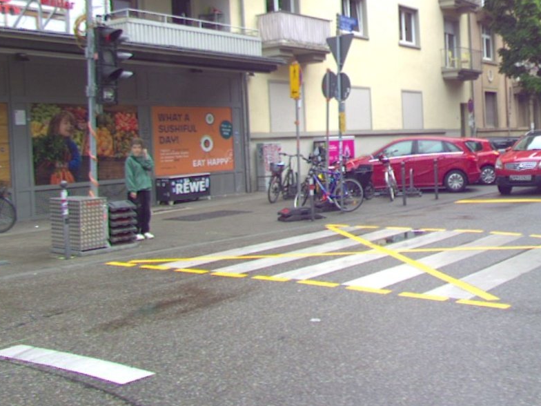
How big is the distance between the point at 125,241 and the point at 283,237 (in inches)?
94.2

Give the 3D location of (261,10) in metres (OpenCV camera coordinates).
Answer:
(-0.24, -5.75, 21.22)

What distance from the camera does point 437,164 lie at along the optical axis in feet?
60.5

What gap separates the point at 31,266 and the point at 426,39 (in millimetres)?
22446

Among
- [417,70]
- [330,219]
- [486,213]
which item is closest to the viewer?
[486,213]

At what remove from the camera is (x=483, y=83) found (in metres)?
33.2

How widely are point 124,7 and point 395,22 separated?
1169 cm

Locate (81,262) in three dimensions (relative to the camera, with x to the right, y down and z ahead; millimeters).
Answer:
(-2535, 763, 10351)

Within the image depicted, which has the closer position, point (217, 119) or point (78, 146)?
point (78, 146)

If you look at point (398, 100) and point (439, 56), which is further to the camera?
point (439, 56)

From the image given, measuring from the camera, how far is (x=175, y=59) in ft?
53.9

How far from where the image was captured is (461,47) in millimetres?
31426

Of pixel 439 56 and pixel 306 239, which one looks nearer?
pixel 306 239

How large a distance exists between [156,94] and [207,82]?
178cm

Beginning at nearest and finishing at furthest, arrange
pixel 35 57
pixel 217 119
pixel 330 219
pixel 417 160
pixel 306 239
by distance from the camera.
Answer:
1. pixel 306 239
2. pixel 330 219
3. pixel 35 57
4. pixel 417 160
5. pixel 217 119

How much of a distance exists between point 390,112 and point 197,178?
10958mm

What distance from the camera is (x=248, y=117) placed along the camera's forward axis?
2069 cm

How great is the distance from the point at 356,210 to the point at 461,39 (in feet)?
66.4

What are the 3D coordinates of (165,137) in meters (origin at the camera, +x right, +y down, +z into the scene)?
(-2.59, -1.65, 18.53)

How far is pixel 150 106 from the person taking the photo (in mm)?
18143

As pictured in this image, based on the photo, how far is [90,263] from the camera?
10.3m

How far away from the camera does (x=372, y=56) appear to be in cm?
2576

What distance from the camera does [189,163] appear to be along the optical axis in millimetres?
19081
